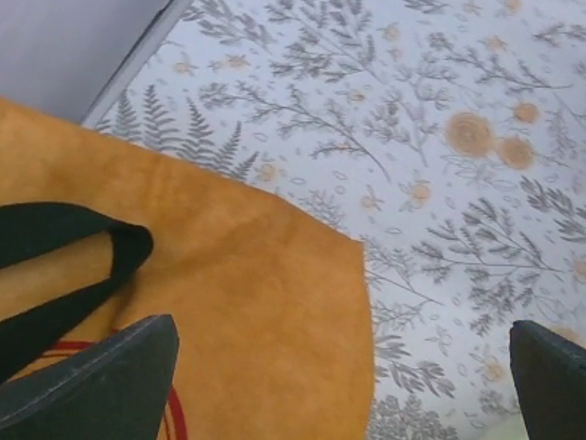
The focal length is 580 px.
Operator: Would you say pixel x=349, y=66 is behind pixel x=138, y=351, depth-wise, from the camera's view?
[A] Yes
[B] No
Robot: [A]
Operator: How far into the scene is pixel x=303, y=301, counting from the camera?
[A] 58.2 centimetres
[B] 16.9 centimetres
[C] 108.2 centimetres
[D] 31.3 centimetres
Robot: [D]
Operator: From where this photo was taken, how far away is pixel x=70, y=389?
[A] 14.0 centimetres
[B] 9.7 centimetres
[C] 4.6 centimetres
[D] 6.7 centimetres
Robot: [B]
Operator: Depth to pixel x=69, y=313, please.
[A] 15.8 centimetres
[B] 4.4 centimetres
[C] 29.9 centimetres
[D] 8.3 centimetres
Robot: [C]
Operator: Please tell me the depth of pixel x=462, y=91 as seen from the camera.
[A] 21.5 centimetres
[B] 100.8 centimetres
[C] 46.6 centimetres
[D] 218.2 centimetres
Robot: [C]
Operator: Is pixel x=579, y=214 more distant from the camera than 90 centimetres?
[A] Yes
[B] No
Robot: [B]
